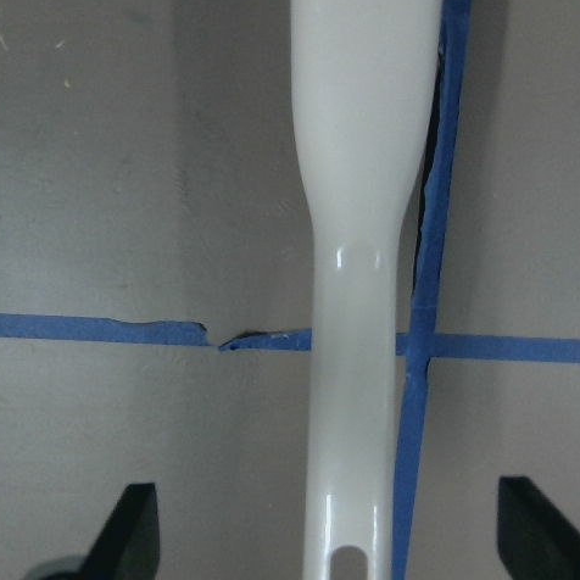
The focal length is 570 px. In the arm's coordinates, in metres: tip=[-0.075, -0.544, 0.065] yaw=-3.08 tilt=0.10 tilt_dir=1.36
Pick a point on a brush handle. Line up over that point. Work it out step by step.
Brush handle: pixel (364, 50)
Going straight down, the gripper lands at: (323, 493)
Offset right in the picture: about 0.012 m
Offset up in the picture: about 0.119 m
Picture right, in the arm's axes = (cos(yaw), sin(yaw)) = (cos(-3.08), sin(-3.08)) = (-0.998, -0.062)
Picture up, in the arm's axes = (-sin(yaw), cos(yaw)) = (0.062, -0.998)
Move = offset right * picture right + offset up * picture up = 0.012 * (-0.998, -0.062) + 0.119 * (0.062, -0.998) = (-0.005, -0.120) m
Goal = tip + move = (-0.075, -0.544) + (-0.005, -0.120) = (-0.080, -0.664) m
Length of the move = sqrt((-0.005)^2 + (-0.120)^2) = 0.120 m
Lined up already (within 0.02 m)? 0.120 >= 0.02, so no
